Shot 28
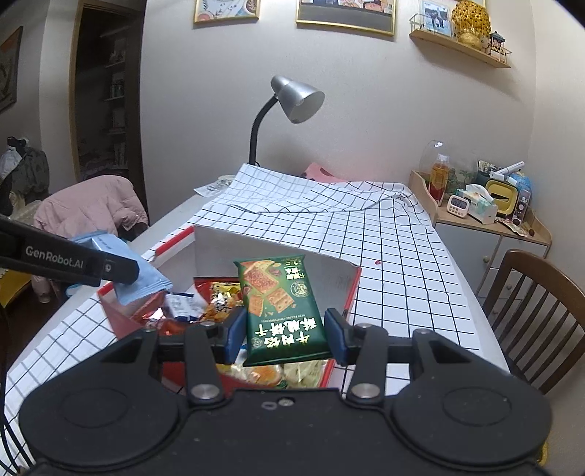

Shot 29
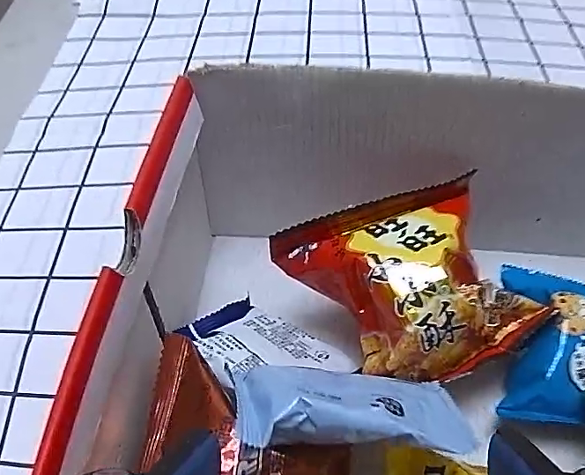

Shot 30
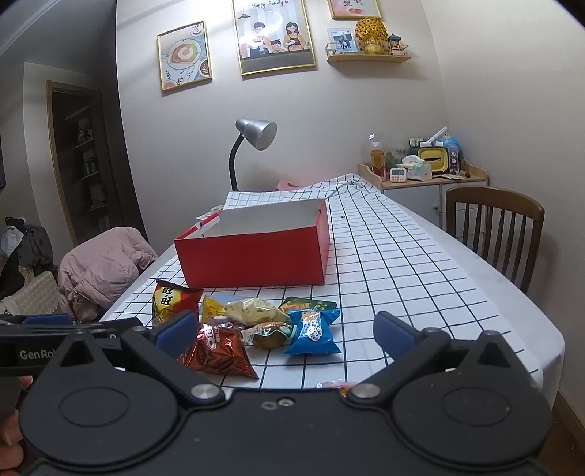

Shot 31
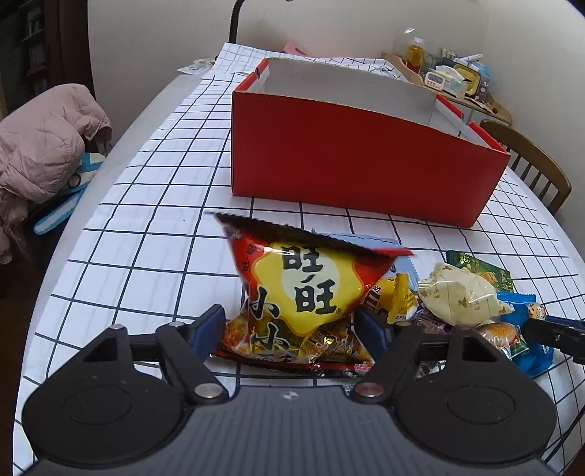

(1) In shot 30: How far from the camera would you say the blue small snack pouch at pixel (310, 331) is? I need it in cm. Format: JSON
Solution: {"estimate_cm": 31.2}
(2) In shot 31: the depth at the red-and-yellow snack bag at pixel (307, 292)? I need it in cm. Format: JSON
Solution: {"estimate_cm": 12.2}
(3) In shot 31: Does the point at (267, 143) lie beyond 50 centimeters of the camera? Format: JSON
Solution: {"estimate": false}
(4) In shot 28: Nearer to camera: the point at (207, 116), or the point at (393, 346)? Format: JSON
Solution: {"estimate": "point at (393, 346)"}
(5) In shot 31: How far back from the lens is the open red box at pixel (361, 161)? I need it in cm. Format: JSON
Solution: {"estimate_cm": 22.9}
